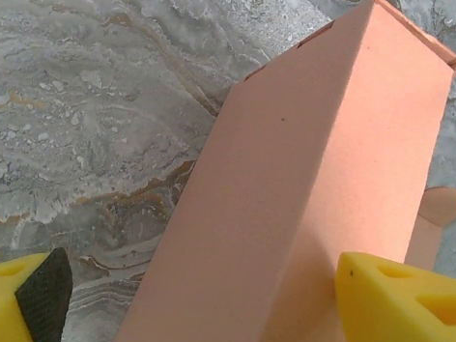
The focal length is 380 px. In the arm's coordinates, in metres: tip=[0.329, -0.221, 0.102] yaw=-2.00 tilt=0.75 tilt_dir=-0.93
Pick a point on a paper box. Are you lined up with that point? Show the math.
Paper box: pixel (311, 167)
Spot straight below the gripper: (118, 243)
Offset right in the picture ≈ 0.030 m
Offset up in the picture ≈ 0.027 m
Picture right, in the arm's axes = (cos(yaw), sin(yaw)) = (cos(-2.00), sin(-2.00)) = (-0.416, -0.909)
Picture up, in the arm's axes = (-sin(yaw), cos(yaw)) = (0.909, -0.416)
Move = offset right × picture right + offset up × picture up = 0.030 × (-0.416, -0.909) + 0.027 × (0.909, -0.416) = (0.012, -0.039) m
New position = tip + move = (0.329, -0.221) + (0.012, -0.039) = (0.341, -0.260) m
Length of the move = √(0.012² + (-0.039)²) = 0.041 m
Lined up (within 0.02 m)? 0.041 ≥ 0.02, so no
